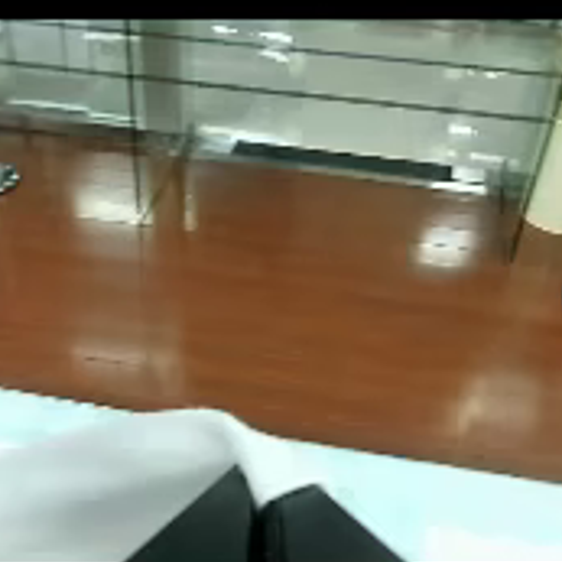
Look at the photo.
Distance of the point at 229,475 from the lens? Roughly 6.9 inches.
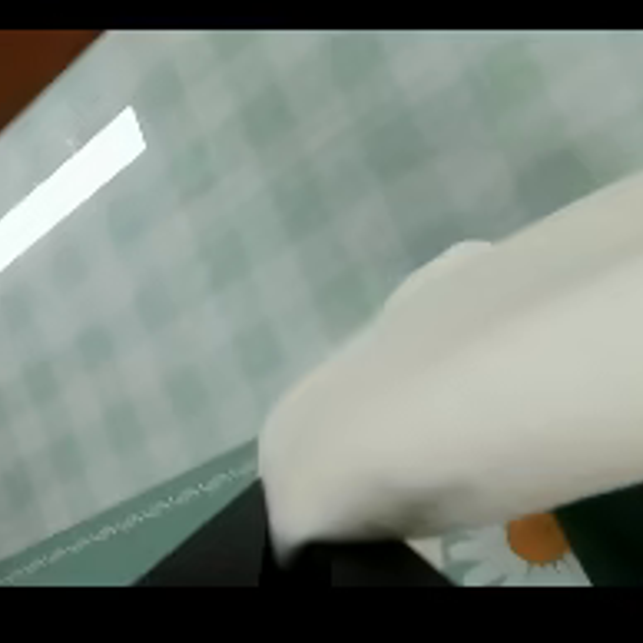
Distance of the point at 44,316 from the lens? Roughly 27.2 inches.
